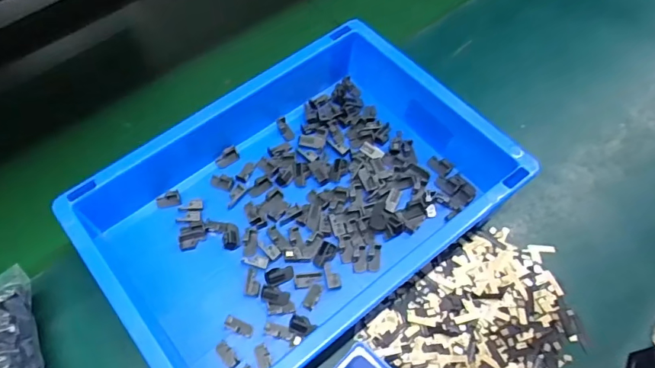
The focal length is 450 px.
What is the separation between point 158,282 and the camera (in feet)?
1.12

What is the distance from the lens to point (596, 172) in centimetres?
44.9

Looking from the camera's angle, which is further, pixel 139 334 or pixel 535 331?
pixel 535 331

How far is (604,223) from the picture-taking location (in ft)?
1.40

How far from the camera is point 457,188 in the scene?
39.9 cm

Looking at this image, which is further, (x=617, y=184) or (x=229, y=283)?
(x=617, y=184)

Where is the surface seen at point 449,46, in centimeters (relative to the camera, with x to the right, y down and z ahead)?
(13.3, -15.1, 53.3)

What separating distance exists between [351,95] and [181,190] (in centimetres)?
18.7

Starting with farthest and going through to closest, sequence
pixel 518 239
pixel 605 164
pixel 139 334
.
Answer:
pixel 605 164, pixel 518 239, pixel 139 334

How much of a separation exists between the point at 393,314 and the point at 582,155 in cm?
25.0

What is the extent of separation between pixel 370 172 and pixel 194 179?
153mm

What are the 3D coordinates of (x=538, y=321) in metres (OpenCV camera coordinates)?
(0.162, 0.108, 0.364)

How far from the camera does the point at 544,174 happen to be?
0.45m

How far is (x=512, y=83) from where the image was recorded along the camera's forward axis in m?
0.50

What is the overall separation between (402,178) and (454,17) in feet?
0.81

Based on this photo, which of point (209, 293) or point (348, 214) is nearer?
point (209, 293)

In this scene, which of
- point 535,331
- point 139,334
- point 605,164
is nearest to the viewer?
point 139,334

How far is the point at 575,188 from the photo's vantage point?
0.44 meters

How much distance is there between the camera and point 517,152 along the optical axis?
36.1cm

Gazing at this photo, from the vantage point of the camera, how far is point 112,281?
0.953 ft

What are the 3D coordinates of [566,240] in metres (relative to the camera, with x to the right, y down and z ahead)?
(0.204, 0.050, 0.412)

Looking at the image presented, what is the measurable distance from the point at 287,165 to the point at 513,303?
0.21 m

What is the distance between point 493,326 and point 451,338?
0.04 meters
